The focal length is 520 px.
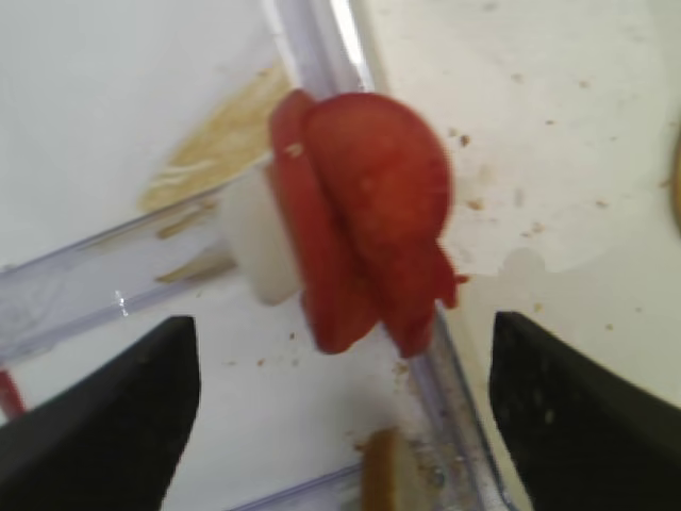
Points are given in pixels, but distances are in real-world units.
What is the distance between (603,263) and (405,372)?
9.0 centimetres

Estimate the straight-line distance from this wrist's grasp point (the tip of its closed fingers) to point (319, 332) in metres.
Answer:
0.049

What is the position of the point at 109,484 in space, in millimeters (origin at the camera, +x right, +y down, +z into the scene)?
(-35, 38, 79)

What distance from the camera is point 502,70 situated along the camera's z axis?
188 millimetres

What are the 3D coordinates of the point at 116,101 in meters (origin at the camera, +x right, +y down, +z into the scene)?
(-0.084, -0.048, 0.195)

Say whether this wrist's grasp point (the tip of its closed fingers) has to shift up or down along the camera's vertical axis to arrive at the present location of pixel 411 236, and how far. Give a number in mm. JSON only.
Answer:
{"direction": "up", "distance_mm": 26}

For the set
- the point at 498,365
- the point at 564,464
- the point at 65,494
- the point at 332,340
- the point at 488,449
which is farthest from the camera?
the point at 488,449

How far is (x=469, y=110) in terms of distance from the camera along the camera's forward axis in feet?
0.630

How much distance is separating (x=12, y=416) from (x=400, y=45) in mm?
225

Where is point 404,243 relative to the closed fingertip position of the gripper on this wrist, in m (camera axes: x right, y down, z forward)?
(0.018, -0.024, 0.037)

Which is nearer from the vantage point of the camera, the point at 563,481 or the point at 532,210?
the point at 563,481

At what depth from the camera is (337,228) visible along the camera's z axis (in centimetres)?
15.9

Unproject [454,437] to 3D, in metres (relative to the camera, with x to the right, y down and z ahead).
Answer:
(0.049, 0.089, 0.227)

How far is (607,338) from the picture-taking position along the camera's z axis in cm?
21.3

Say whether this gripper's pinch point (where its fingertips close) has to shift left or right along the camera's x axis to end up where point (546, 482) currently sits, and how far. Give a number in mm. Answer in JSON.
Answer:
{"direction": "right", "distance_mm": 35}

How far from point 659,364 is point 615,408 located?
0.554 feet

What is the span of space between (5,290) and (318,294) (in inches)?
5.55

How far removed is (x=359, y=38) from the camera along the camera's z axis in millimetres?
187

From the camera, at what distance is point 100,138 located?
0.199 metres

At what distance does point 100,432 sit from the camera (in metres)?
0.076

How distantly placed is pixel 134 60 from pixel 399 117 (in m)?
0.106

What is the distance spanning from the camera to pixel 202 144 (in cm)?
19.9

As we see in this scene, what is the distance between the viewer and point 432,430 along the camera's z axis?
227 millimetres

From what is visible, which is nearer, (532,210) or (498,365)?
(498,365)

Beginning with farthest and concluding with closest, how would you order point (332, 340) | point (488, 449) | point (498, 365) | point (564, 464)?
1. point (488, 449)
2. point (332, 340)
3. point (498, 365)
4. point (564, 464)

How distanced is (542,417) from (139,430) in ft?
0.232
